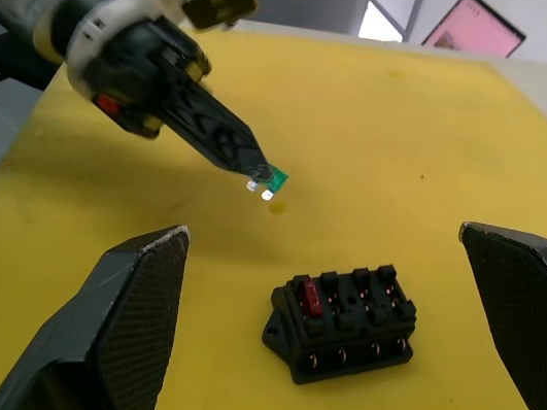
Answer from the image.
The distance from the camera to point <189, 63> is 22.2 cm.
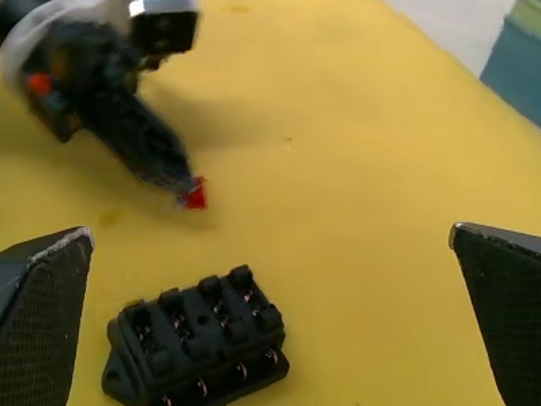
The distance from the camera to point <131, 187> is 29.7 cm.
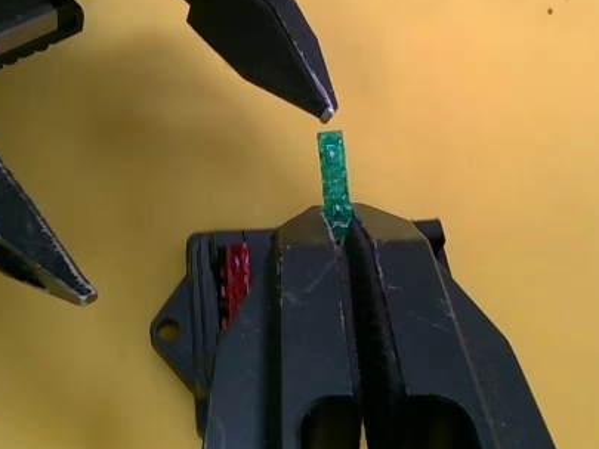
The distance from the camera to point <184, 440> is 14.0 cm.
